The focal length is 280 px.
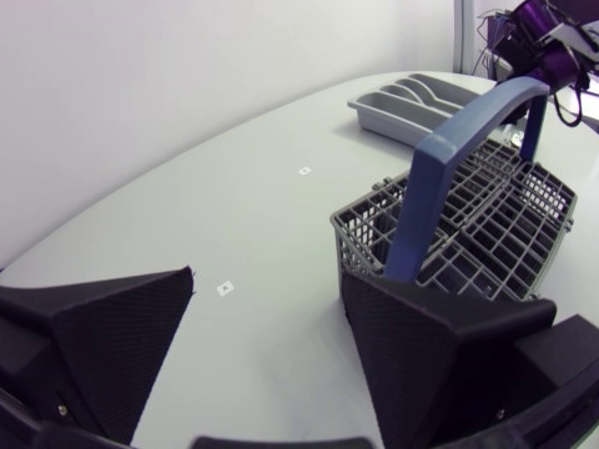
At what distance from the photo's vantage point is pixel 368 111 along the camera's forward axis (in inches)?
18.56

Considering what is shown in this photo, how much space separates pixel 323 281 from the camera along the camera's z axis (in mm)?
308

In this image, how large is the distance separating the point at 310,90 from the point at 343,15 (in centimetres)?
25.7

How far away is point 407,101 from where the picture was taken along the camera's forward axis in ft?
1.58

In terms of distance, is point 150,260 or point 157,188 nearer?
point 150,260

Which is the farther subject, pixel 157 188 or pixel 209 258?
pixel 157 188

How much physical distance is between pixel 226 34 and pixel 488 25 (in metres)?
1.32

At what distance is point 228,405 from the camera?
219 mm

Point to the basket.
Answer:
(481, 225)

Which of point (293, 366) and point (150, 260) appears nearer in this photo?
point (293, 366)

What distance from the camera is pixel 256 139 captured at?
21.89 inches

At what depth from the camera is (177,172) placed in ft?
1.68

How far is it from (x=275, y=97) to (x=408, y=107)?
1.111ft

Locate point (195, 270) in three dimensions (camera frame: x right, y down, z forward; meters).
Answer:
(-0.131, 0.059, 0.339)

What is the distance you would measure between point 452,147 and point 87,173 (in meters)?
0.61

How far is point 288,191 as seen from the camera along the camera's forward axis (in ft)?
1.39

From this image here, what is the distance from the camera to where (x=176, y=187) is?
1.553ft

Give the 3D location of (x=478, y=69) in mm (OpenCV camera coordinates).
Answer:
(983, -802, 1125)
